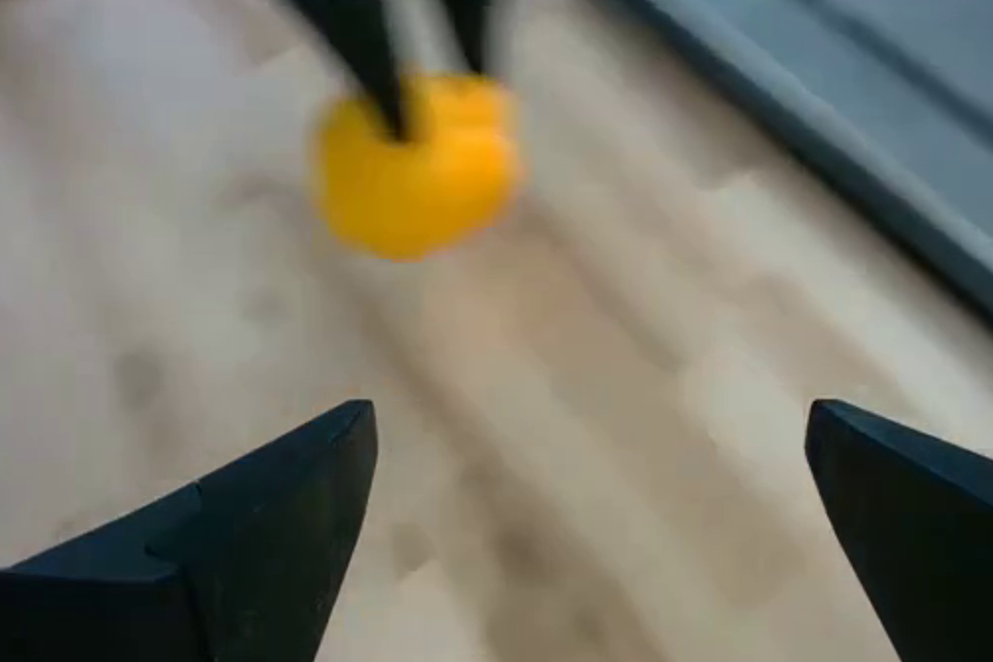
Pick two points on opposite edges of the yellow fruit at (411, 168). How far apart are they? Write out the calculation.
Actual span ≈ 7.9 cm
Opposite edges: (320, 185), (514, 150)
Span in the image = √((514 − 320)² + (185 − 150)²) = 197 px
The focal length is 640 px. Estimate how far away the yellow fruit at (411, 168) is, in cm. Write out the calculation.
Depth = focal length × actual span ÷ span in the image = 640 × 7.9 ÷ 197 = 25.7 cm
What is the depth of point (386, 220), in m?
0.248
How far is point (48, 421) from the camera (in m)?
0.309
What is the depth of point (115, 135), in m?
0.390
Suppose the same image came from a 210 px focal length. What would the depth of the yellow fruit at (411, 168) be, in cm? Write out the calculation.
Depth = focal length × actual span ÷ span in the image = 210 × 7.9 ÷ 197 = 8.4 cm
